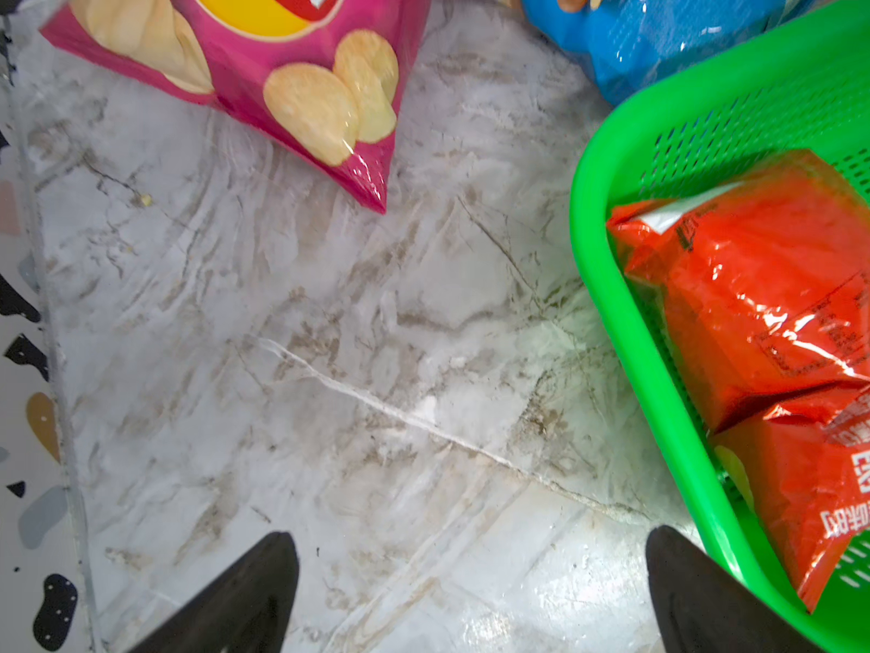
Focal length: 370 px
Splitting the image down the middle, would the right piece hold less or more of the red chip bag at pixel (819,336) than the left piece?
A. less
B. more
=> B
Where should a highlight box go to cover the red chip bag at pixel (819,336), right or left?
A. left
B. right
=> B
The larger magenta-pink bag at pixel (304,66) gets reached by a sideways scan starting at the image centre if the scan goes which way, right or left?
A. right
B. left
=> B
